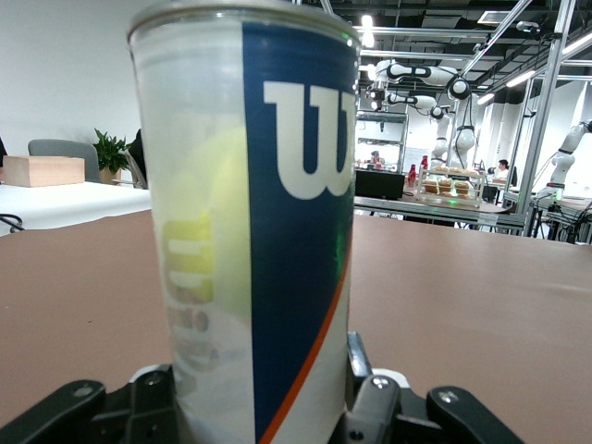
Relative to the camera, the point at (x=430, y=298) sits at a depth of 50 cm.
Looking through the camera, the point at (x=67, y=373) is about 27 cm away.
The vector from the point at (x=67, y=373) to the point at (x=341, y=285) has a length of 26 cm.
